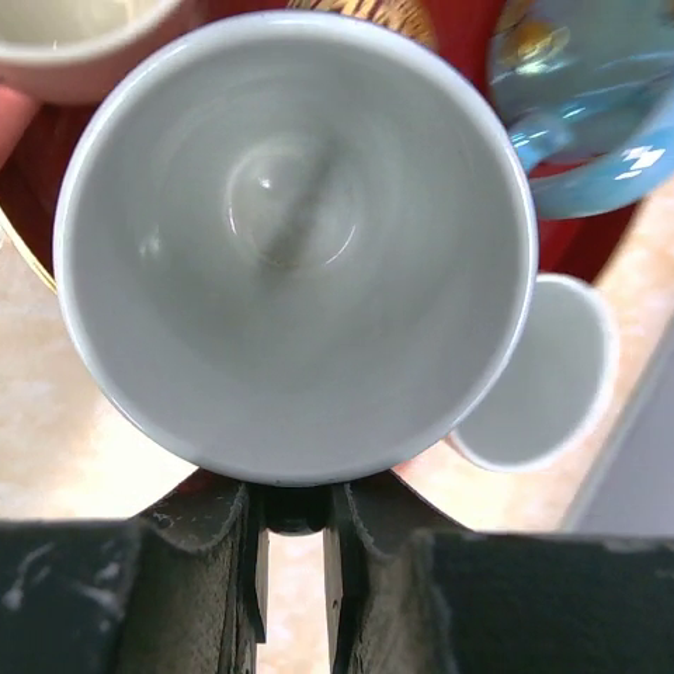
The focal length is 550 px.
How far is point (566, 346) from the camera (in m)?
0.199
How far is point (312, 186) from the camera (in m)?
0.127
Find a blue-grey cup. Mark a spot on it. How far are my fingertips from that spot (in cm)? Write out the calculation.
Where the fingertips would meet: pixel (302, 416), depth ~ 14.9 cm
Blue-grey cup: pixel (289, 239), depth ~ 13.3 cm
Ahead = object depth - fingertip depth = 13.3 - 14.9 = -1.6 cm
Right of the fingertips ~ -0.3 cm
Down from the fingertips ~ -4.5 cm
Distance = sqrt(ahead**2 + right**2 + down**2) = sqrt((-1.6)**2 + (-0.3)**2 + (-4.5)**2) = 4.8 cm
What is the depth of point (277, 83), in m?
0.092
